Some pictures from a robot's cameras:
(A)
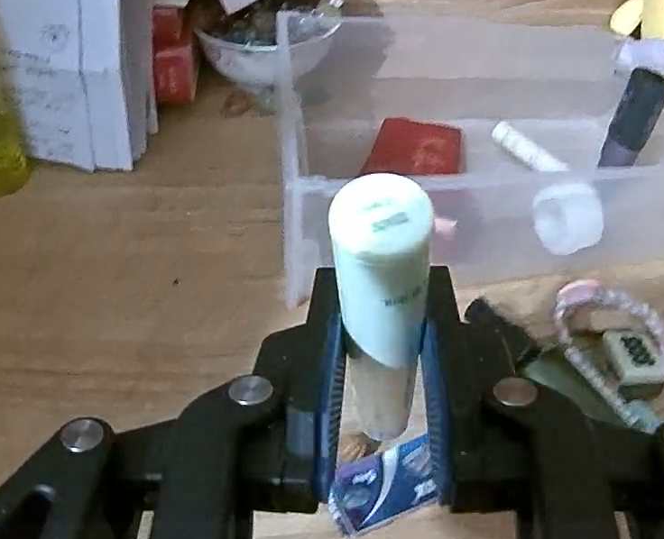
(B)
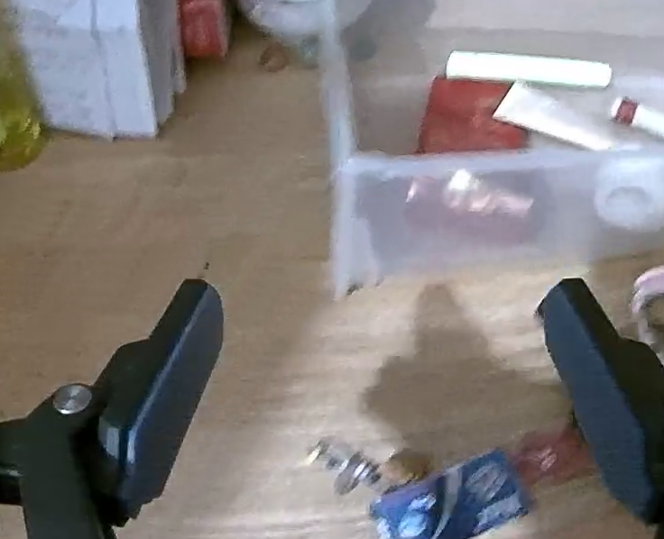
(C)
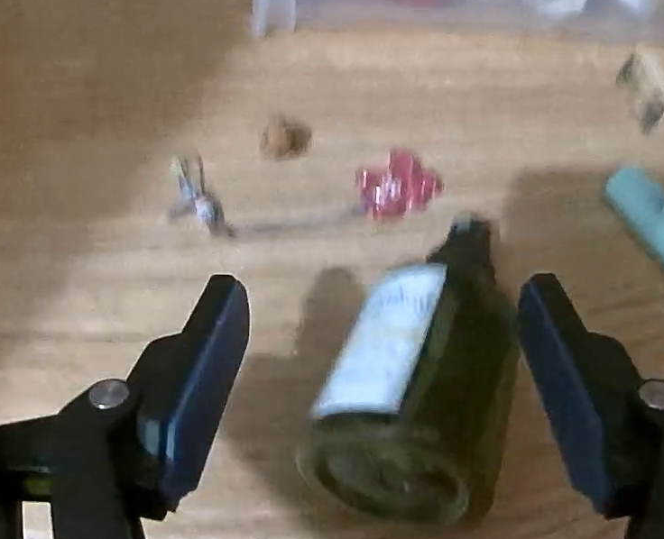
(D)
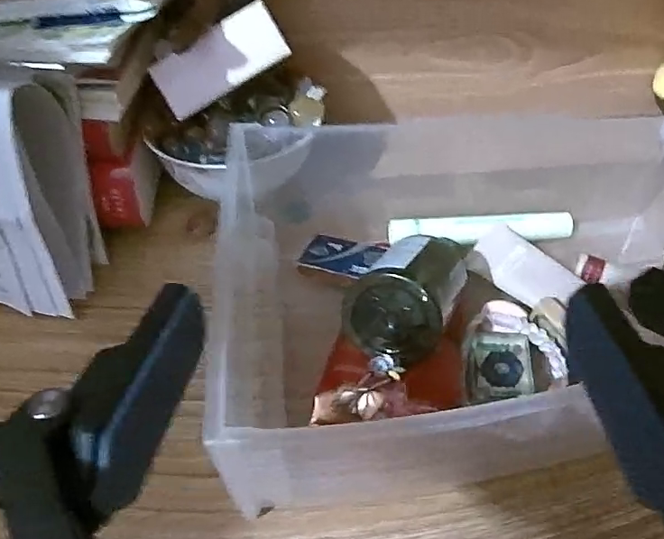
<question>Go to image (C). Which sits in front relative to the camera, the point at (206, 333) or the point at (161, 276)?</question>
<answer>The point at (206, 333)</answer>
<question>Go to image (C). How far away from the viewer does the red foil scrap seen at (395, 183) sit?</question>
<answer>7.4 inches</answer>
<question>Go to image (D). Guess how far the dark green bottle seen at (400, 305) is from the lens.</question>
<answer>8.3 inches</answer>
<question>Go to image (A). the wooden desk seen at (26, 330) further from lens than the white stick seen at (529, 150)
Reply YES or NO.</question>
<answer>NO</answer>
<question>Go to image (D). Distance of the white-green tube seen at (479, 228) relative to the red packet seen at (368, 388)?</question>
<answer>5.0 inches</answer>
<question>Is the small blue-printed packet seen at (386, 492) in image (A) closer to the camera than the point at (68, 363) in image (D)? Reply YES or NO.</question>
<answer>YES</answer>
